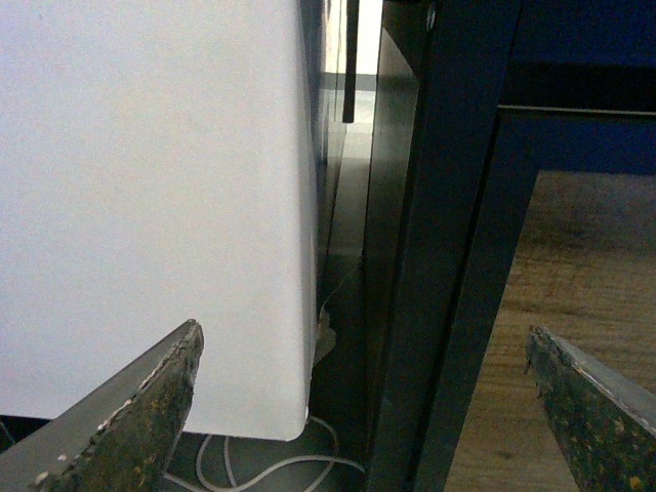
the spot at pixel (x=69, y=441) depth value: 2.4 inches
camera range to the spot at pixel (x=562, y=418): 3.4 inches
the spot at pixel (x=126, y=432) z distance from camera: 2.7 inches
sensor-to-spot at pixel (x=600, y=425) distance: 3.0 inches
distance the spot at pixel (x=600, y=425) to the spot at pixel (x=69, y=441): 3.6 inches
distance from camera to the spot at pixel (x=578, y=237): 9.6 inches
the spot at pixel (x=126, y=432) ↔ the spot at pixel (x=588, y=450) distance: 3.4 inches
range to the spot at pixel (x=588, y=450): 3.1 inches
